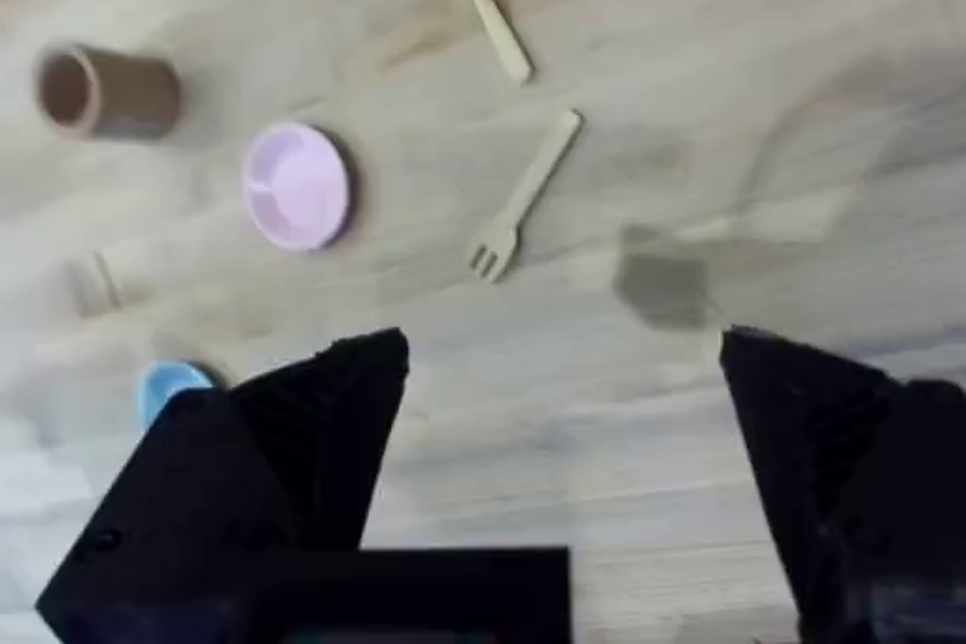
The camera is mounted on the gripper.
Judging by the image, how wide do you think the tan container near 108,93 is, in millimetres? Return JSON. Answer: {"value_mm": 54}
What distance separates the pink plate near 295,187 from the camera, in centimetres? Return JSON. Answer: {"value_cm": 44.7}
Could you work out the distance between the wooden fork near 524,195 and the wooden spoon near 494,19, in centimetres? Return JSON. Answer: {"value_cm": 9.9}
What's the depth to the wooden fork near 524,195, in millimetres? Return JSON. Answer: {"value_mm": 401}
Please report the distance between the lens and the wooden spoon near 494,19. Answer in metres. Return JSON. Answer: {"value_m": 0.388}
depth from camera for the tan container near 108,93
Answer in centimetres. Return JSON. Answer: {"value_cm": 42.6}
